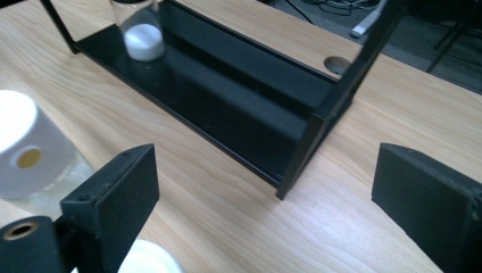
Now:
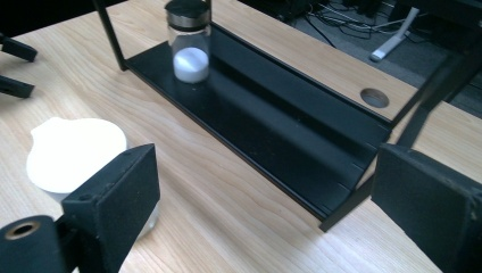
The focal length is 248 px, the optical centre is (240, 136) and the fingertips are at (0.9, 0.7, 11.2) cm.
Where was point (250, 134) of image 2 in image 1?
[206, 108]
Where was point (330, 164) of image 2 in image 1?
[288, 133]
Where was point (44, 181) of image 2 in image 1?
out of view
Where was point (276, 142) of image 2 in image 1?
[233, 115]
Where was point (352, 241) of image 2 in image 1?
[309, 206]
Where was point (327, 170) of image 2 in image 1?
[285, 138]
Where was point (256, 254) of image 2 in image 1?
[210, 226]
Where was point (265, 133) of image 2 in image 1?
[221, 106]
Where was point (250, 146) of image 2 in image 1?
[205, 120]
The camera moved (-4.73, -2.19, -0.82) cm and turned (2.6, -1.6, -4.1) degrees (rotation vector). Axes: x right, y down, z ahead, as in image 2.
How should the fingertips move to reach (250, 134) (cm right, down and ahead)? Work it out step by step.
In image 1: (206, 108)
Lens distortion: small
Corrected for the turn = (206, 108) rotated by (-2.6, 1.6, 4.1) degrees = (215, 117)
Disparity in x = 215 − 250 = -35 px
Pixels from centre = 215 − 240 = -25 px
Depth = (focal length × move right − pixels from centre × move ahead) ÷ disparity = (248 × (-4.73) − (-25) × (-0.82)) ÷ (-35) = (-1173.04 − 20.5) ÷ (-35) = -1193.54 ÷ (-35) = 34.1 cm
Right of the camera = (x − centre x) × depth ÷ focal length = (250 − 240) × 34.1 ÷ 248 = 1.4 cm
Down from the camera = (y − centre y) × depth ÷ focal length = (134 − 136) × 34.1 ÷ 248 = -0.3 cm
From the fingertips = (right, down, depth) − fingertips = (1.4, -0.3, 34.1) − (0.9, 0.7, 11.2) = (0.5, -1.0, 22.9) cm
Between the fingers? no
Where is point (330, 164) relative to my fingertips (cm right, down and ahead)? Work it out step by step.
In image 1: (288, 133)
Lens distortion: small
Corrected for the turn = (288, 133) rotated by (-2.6, 1.6, 4.1) degrees = (295, 148)
Disparity in x = 295 − 330 = -35 px
Pixels from centre = 295 − 240 = 55 px
Depth = (focal length × move right − pixels from centre × move ahead) ÷ disparity = (248 × (-4.73) − 55 × (-0.82)) ÷ (-35) = (-1173.04 − (-45.1)) ÷ (-35) = -1127.94 ÷ (-35) = 32.2 cm
Right of the camera = (x − centre x) × depth ÷ focal length = (330 − 240) × 32.2 ÷ 248 = 11.7 cm
Down from the camera = (y − centre y) × depth ÷ focal length = (164 − 136) × 32.2 ÷ 248 = 3.6 cm
From the fingertips = (right, down, depth) − fingertips = (11.7, 3.6, 32.2) − (0.9, 0.7, 11.2) = (10.8, 2.9, 21.0) cm
Between the fingers? no
